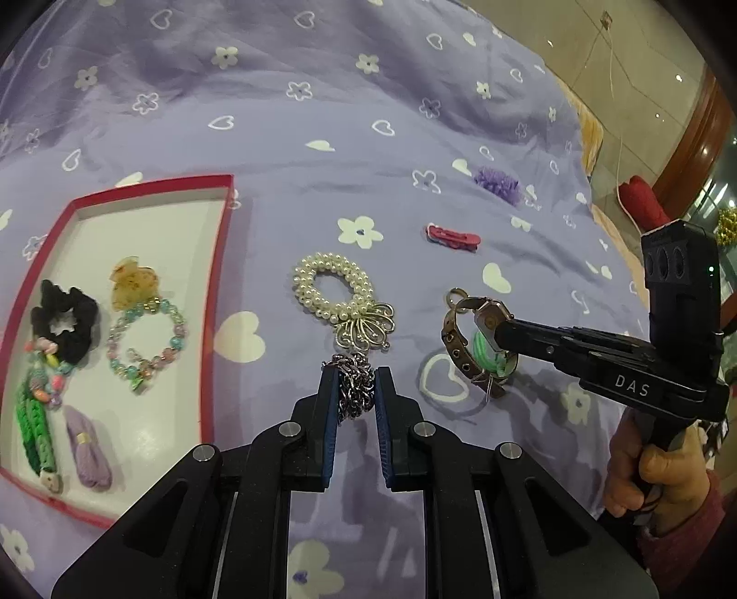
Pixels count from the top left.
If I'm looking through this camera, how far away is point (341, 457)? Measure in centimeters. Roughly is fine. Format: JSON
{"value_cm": 14}
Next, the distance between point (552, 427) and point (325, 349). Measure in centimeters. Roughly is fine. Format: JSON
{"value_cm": 19}
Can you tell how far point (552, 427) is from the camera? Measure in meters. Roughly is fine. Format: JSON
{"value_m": 0.17}
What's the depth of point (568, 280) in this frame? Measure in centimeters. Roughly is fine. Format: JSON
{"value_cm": 31}
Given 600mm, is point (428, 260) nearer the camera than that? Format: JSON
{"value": true}
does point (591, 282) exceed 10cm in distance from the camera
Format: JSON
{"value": true}
